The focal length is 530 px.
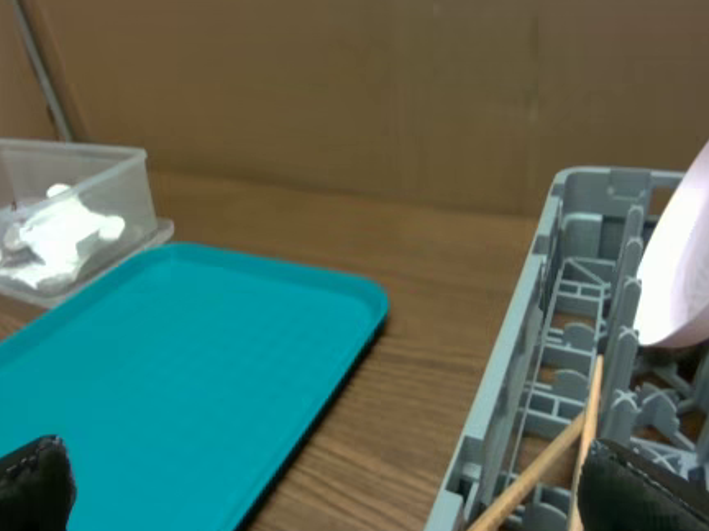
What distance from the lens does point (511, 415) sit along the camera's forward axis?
28.6 centimetres

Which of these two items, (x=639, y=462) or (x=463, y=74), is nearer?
(x=639, y=462)

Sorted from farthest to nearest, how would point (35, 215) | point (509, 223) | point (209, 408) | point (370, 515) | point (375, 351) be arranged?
1. point (509, 223)
2. point (35, 215)
3. point (375, 351)
4. point (209, 408)
5. point (370, 515)

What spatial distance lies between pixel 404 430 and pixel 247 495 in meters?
0.111

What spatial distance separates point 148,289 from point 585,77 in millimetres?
477

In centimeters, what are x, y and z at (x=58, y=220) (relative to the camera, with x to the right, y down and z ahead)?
(-29.6, -4.5, 51.4)

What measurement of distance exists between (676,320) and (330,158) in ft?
1.508

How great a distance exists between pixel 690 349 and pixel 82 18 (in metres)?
0.887

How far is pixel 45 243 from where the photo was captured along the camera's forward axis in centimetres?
50.8

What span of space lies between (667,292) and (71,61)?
2.988 ft

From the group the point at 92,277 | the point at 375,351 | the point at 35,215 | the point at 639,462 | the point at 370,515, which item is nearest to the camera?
the point at 639,462

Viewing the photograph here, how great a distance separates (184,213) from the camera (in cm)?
70.9

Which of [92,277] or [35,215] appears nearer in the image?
[35,215]

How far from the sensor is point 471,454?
0.228 meters

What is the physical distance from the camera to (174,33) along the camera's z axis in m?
0.715

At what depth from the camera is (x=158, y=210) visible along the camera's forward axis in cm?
72.8

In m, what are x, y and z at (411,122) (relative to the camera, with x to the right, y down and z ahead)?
(0.064, -0.165, 0.619)

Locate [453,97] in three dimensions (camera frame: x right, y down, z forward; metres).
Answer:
(0.106, -0.182, 0.583)

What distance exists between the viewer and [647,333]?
1.130 ft

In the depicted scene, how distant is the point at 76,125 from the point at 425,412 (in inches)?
34.09

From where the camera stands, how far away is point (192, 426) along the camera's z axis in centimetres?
37.0

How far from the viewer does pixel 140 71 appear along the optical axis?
30.91 inches

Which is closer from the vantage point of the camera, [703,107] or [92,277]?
[703,107]
